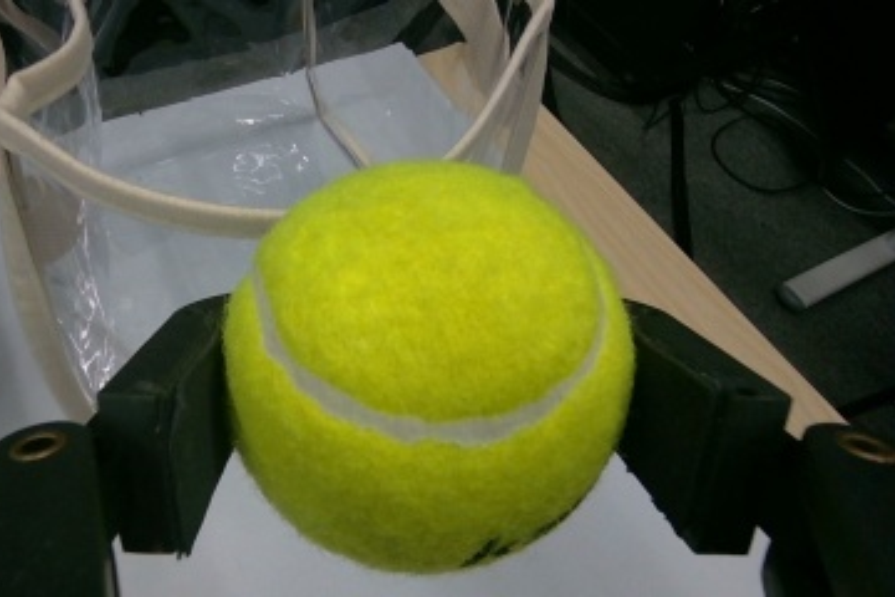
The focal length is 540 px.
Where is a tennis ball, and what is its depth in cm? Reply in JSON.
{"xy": [431, 354], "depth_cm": 6.7}
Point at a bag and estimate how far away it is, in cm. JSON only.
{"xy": [147, 118], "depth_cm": 42.4}
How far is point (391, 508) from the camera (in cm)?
6.7
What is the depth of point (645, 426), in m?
0.084
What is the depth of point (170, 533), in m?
0.069
